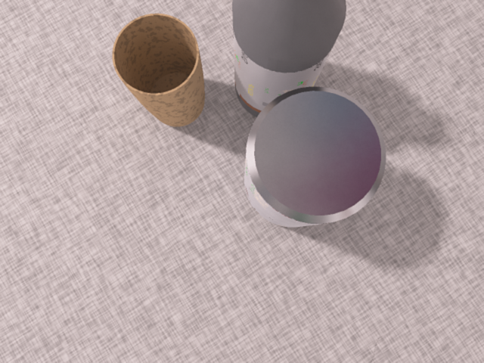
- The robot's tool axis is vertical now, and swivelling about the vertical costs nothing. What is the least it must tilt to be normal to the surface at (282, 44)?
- 60°.
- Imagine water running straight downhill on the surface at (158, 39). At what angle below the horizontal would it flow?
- 88°.
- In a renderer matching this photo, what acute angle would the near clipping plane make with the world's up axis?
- 82°.
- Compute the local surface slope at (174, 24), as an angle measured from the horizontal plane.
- 90°.
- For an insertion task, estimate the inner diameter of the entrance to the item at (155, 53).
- 5 centimetres.
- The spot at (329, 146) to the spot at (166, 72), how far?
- 17 centimetres.
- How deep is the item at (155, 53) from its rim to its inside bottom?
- 8 centimetres.
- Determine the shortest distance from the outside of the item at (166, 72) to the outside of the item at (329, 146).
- 5 centimetres.
